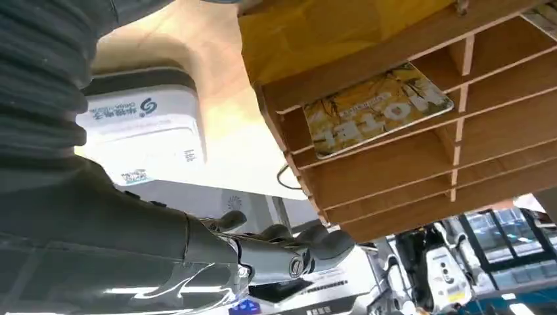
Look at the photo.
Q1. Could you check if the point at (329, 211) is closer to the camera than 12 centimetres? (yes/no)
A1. no

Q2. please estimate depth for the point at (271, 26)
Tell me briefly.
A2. 14.7 centimetres or so.

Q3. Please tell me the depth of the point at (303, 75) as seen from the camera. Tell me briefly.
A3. Somewhere near 14.1 centimetres.

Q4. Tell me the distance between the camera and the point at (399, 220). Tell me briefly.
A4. Somewhere near 25.2 centimetres.

